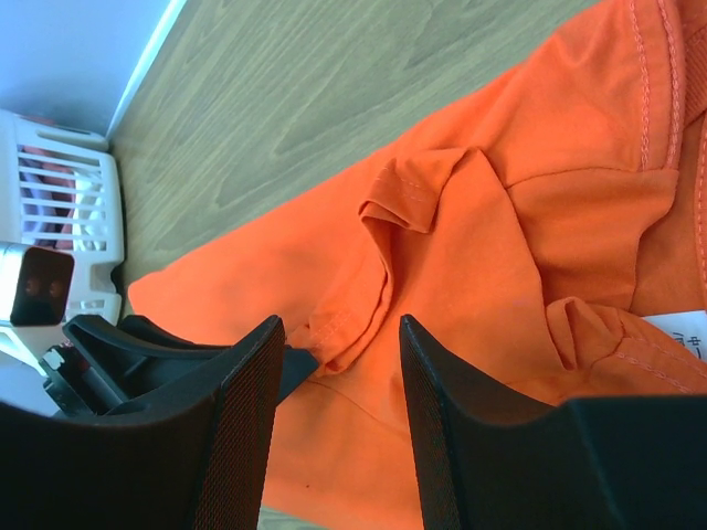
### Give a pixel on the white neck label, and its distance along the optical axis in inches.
(679, 331), 6 in

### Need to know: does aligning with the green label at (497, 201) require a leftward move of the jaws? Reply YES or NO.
no green label visible

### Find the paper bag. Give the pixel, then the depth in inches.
no paper bag in view

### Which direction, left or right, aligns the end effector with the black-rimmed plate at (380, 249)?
not in the image

